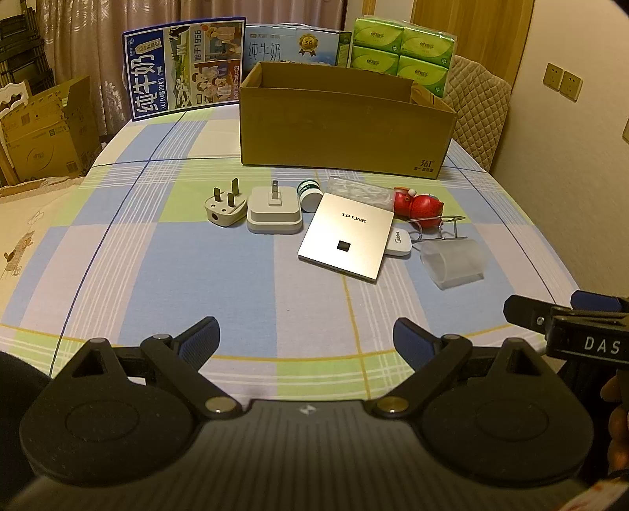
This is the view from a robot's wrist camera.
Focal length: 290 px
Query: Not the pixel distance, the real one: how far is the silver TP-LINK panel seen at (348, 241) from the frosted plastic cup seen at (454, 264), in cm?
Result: Straight line: 12.1cm.
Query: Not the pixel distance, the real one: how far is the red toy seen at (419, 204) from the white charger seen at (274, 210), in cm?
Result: Straight line: 17.7cm.
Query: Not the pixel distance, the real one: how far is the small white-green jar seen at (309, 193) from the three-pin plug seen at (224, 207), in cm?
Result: Straight line: 10.3cm.
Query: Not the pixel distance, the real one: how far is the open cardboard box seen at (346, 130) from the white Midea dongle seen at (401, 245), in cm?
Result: Straight line: 19.4cm.
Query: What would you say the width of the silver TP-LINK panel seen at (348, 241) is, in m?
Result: Just about 0.085m.
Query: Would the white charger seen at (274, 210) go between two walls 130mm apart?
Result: Yes.
